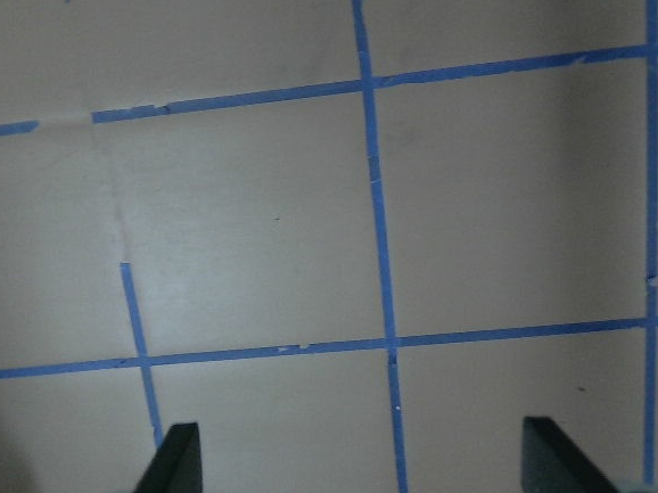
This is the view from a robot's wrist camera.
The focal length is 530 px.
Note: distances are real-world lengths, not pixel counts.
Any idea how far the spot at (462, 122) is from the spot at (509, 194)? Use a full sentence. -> The segment joining the spot at (462, 122) and the spot at (509, 194) has a length of 7.6 cm.
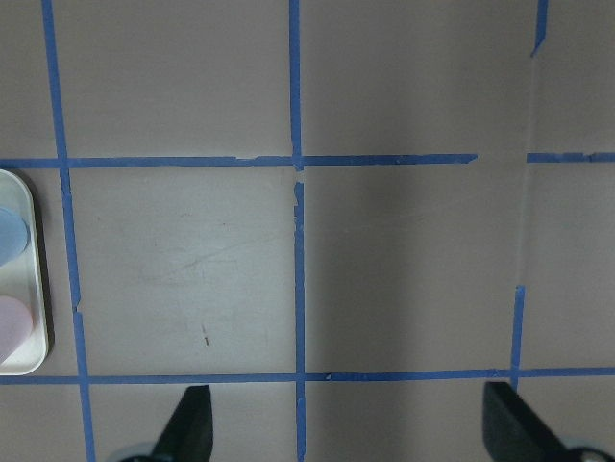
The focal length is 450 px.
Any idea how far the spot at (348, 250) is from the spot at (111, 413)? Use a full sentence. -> The segment joining the spot at (348, 250) and the spot at (111, 413) has a length of 32.1 cm.
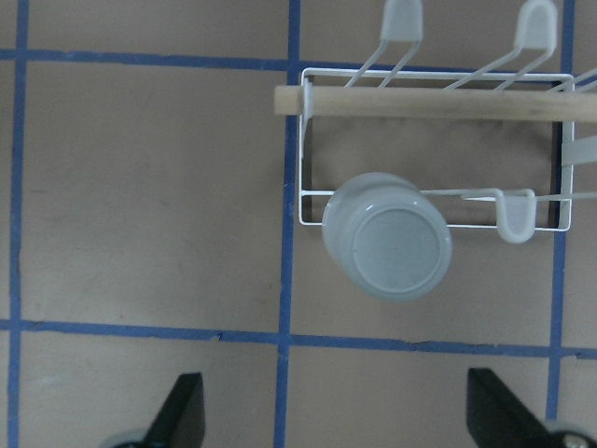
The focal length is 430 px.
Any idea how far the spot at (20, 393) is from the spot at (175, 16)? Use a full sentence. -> The segment joining the spot at (20, 393) and the spot at (175, 16) has a length of 35.9 cm.
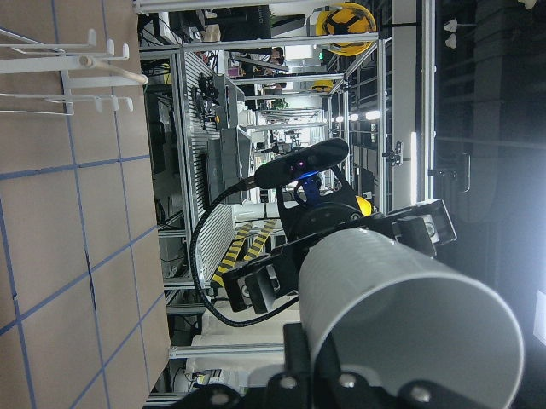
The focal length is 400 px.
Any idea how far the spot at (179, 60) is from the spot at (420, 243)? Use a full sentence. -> The segment joining the spot at (179, 60) and the spot at (420, 243) has a length of 180.5 cm.
